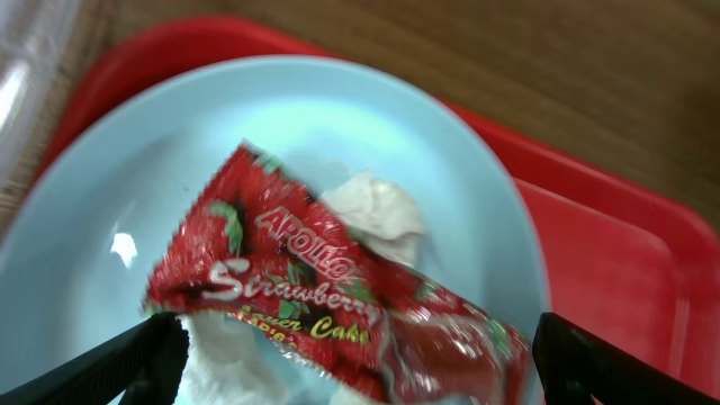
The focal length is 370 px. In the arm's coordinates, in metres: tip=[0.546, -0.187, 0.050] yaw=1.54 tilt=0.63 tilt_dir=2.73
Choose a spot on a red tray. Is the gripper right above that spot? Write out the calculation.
Red tray: pixel (631, 248)
Going straight down, the gripper lands at: (345, 322)
Offset right in the picture ~ 0.156 m
Offset up in the picture ~ 0.023 m
Picture right, in the arm's axes = (cos(yaw), sin(yaw)) = (cos(1.54), sin(1.54)) = (0.031, 1.000)
Picture up, in the arm's axes = (-sin(yaw), cos(yaw)) = (-1.000, 0.031)
Move = offset right * picture right + offset up * picture up = 0.156 * (0.031, 1.000) + 0.023 * (-1.000, 0.031) = (-0.018, 0.157) m
Goal = tip + move = (0.546, -0.187) + (-0.018, 0.157) = (0.528, -0.030) m
Length of the move = sqrt((-0.018)**2 + 0.157**2) = 0.158 m
Lined up (within 0.02 m)? 0.158 >= 0.02, so no
